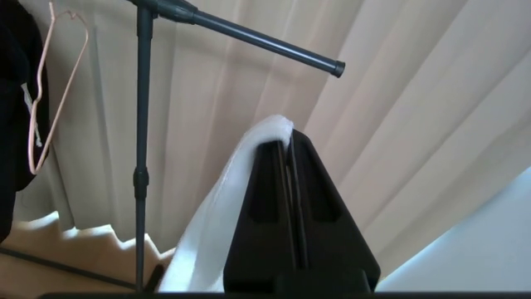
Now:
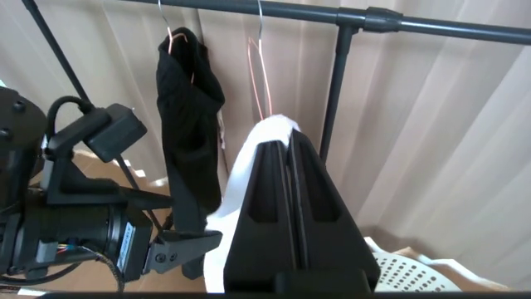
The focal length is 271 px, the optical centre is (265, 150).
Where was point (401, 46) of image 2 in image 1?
[239, 62]
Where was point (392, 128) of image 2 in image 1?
[235, 142]
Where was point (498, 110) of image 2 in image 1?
[316, 134]
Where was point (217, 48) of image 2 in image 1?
[43, 23]
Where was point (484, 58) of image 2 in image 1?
[304, 85]
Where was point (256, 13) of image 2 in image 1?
out of view
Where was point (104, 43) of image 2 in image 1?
out of view
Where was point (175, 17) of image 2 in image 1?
out of view
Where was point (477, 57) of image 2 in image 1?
[298, 83]
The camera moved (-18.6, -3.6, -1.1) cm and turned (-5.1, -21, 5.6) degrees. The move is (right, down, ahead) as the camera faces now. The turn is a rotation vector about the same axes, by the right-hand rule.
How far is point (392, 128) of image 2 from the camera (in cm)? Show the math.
In image 1: (235, 142)
Lens distortion: small
With the camera's turn undone = (235, 142) rotated by (5.1, 21, -5.6) degrees = (334, 115)
Shift in x = 334 - 392 = -58 px
Pixels from centre = 334 - 265 = 69 px
Depth = (focal length × move right - pixels from centre × move ahead) / shift = (271 × (-18.6) - 69 × (-1.1)) / (-58) = (-5040.6 - (-75.9)) / (-58) = -4964.7 / (-58) = 85.6 cm
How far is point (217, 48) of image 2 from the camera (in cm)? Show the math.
In image 1: (43, 23)
Lens distortion: too large to triangulate
Estimated depth ≈ 84.9 cm
